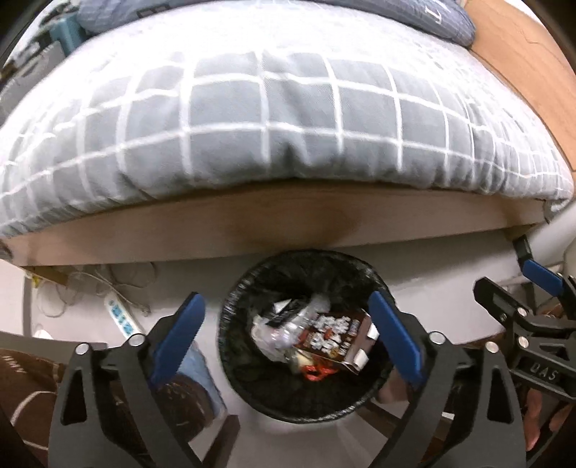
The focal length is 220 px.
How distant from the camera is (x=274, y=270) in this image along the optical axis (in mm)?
347

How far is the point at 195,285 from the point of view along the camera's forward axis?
56.1 centimetres

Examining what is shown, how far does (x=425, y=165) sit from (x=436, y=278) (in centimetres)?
64.5

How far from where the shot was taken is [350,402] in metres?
0.264

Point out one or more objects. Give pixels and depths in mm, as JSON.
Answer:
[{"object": "brown printed carton", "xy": [335, 338], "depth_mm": 340}, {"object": "power strip", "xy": [122, 319], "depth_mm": 473}, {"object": "bin", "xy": [306, 338], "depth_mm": 400}]

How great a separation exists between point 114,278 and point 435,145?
79.9 centimetres

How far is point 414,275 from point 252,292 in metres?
0.530

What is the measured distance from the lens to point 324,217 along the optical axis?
0.822 ft

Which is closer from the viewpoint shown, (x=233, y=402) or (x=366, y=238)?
(x=366, y=238)

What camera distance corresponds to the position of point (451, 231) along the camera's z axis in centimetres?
36.6

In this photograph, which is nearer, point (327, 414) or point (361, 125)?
point (361, 125)

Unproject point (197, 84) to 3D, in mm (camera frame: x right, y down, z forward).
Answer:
(-56, -96, 108)

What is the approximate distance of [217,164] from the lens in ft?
0.407

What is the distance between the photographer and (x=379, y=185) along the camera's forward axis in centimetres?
20.2

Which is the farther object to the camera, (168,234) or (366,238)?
(366,238)

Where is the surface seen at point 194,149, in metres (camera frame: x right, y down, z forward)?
(-0.054, -0.051, 0.115)

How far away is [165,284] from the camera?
1.811 ft

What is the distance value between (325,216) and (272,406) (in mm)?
284
